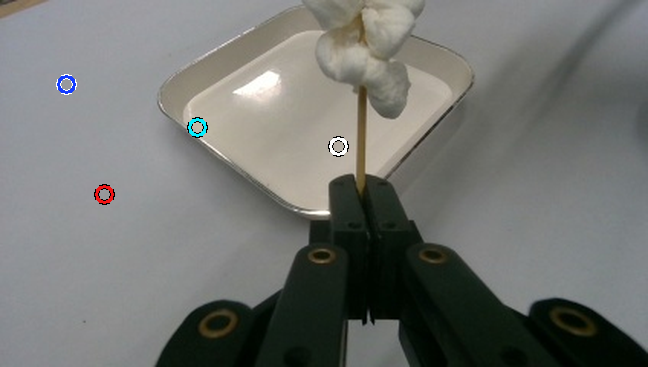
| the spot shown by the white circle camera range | 18.8 cm |
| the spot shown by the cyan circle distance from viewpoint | 20.2 cm |
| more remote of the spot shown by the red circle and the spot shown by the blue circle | the spot shown by the blue circle |
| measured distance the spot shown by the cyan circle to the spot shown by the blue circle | 12.0 cm |
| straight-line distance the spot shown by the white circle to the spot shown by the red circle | 12.9 cm |
